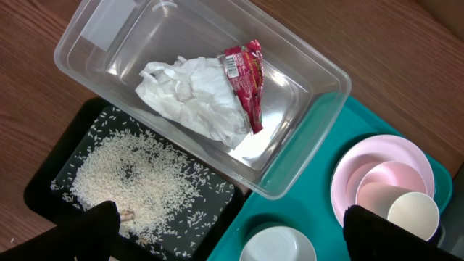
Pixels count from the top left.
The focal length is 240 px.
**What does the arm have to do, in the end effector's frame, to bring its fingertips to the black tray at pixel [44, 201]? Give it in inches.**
left by 11.3 in / down by 7.1 in / forward by 7.9 in

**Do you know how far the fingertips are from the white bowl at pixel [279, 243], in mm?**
about 348 mm

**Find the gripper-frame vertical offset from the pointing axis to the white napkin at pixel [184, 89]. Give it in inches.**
down by 0.9 in

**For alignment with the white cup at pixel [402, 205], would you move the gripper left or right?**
right

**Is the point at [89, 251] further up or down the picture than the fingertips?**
down

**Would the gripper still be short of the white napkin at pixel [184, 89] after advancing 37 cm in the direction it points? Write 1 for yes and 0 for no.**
0

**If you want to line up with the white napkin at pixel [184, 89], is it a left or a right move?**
left

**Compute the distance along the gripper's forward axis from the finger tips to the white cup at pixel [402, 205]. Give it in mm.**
about 170 mm

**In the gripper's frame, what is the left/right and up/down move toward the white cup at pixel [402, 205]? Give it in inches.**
right by 9.0 in / down by 6.2 in

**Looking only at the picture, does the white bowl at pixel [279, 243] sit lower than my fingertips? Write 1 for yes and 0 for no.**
1

